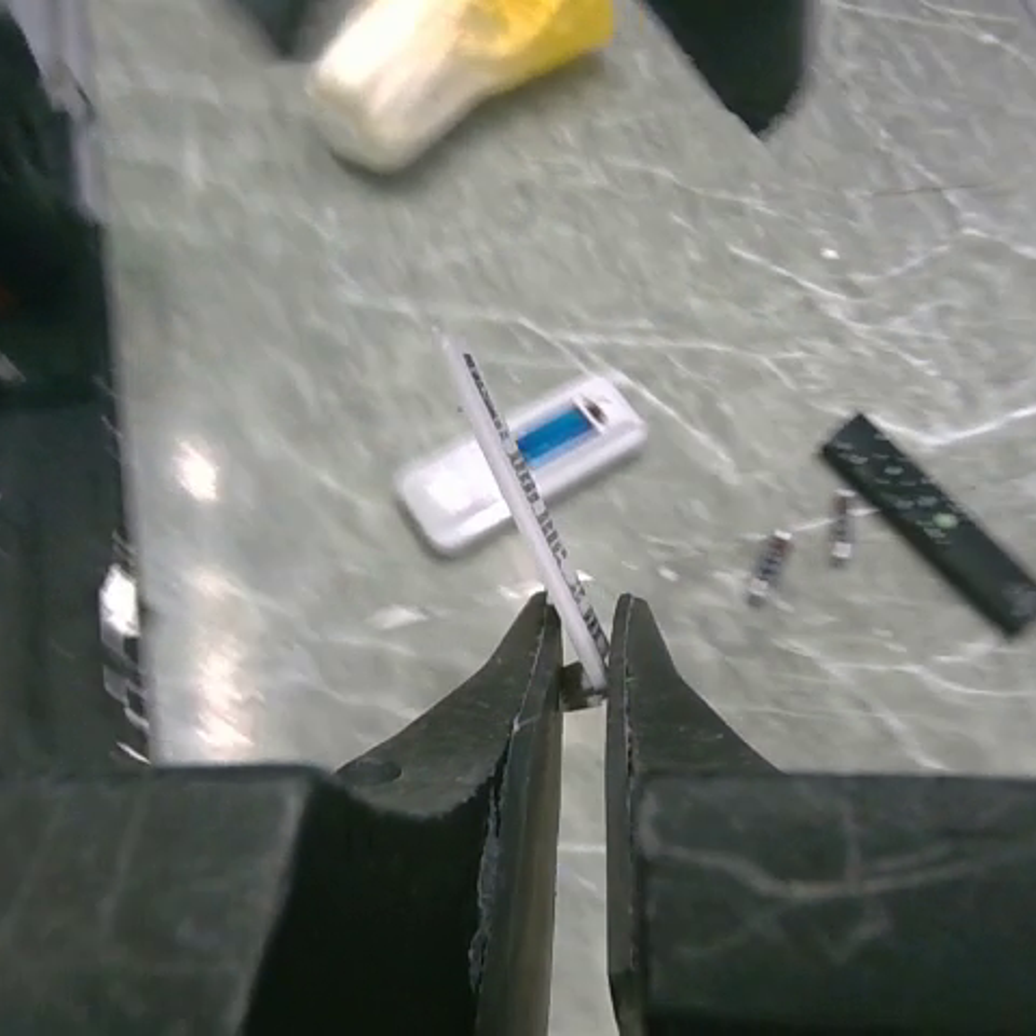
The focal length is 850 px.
Tell me how long the black remote is, end to end. Report lengths in inches. Tell me briefly.
It's 5.9 inches long.

